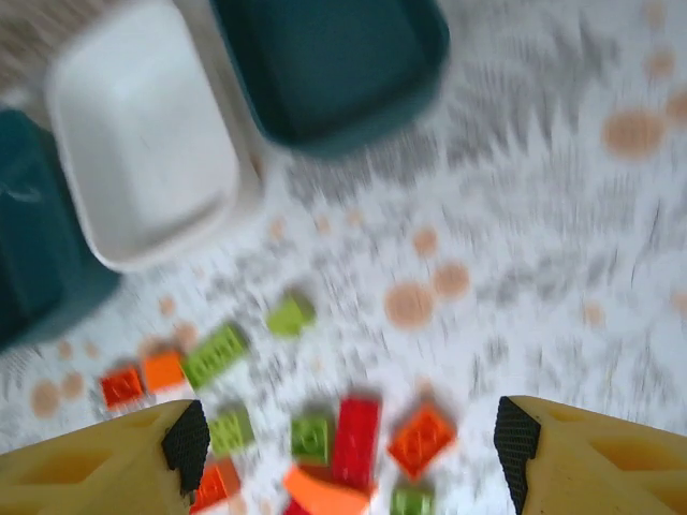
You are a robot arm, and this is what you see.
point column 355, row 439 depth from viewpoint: 0.328 metres
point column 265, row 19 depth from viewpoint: 0.422 metres
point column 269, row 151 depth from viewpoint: 0.406 metres
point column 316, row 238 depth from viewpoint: 0.380 metres
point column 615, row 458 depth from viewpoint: 0.071 metres
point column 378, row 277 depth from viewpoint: 0.359 metres
